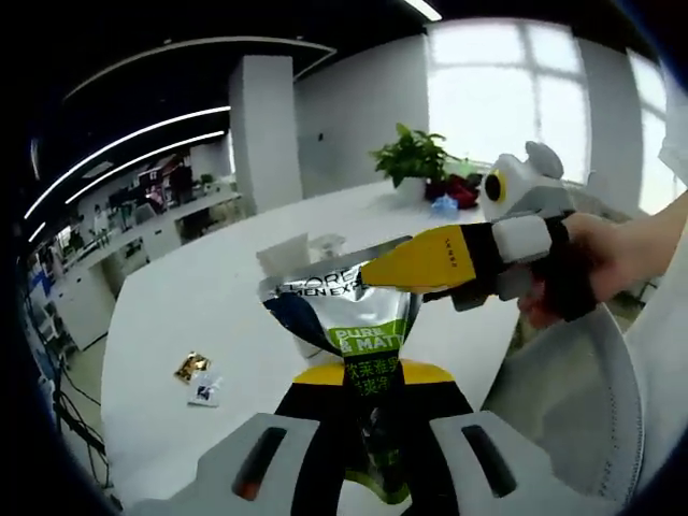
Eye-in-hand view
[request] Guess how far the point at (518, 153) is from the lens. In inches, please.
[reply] 62.9 in
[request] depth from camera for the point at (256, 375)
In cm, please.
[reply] 27.7 cm
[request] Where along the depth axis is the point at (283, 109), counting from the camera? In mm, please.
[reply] 2222 mm
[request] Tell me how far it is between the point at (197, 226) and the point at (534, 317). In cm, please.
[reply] 353.9 cm
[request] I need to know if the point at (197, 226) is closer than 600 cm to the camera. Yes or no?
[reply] yes
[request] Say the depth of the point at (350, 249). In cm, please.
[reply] 62.2 cm
